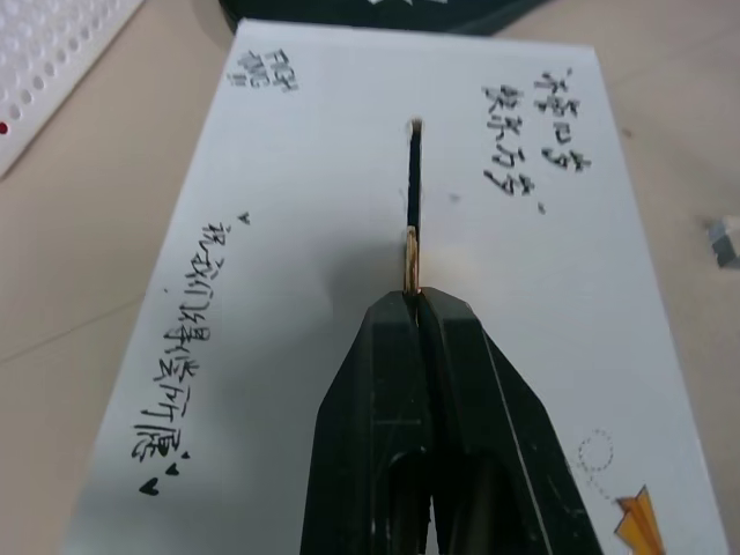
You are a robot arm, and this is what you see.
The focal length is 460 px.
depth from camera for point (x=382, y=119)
134 millimetres
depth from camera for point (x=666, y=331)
107 millimetres
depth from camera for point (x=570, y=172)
129 millimetres
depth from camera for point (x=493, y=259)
115 millimetres
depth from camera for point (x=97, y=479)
89 millimetres
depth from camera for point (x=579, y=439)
96 millimetres
